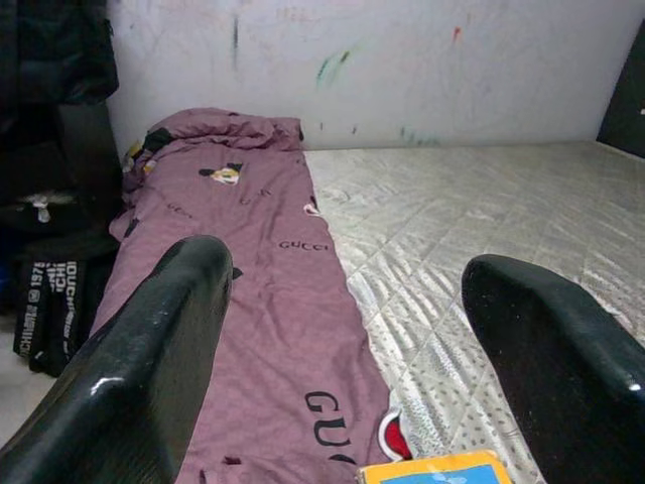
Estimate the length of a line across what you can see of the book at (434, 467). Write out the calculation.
Actual size ≈ 15.9 cm
Endpoints: (363, 467), (503, 467)
Size in pixels = 503 - 363 = 140 px
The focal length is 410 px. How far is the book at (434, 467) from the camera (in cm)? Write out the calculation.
Distance from the camera = focal length · actual size / size in pixels = 410 · 15.9 / 140 = 46.6 cm
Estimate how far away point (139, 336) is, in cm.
6.2
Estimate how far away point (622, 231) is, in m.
0.998
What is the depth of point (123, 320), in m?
0.064
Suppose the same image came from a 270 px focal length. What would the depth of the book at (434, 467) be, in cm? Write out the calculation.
Distance from the camera = focal length · actual size / size in pixels = 270 · 15.9 / 140 = 30.7 cm
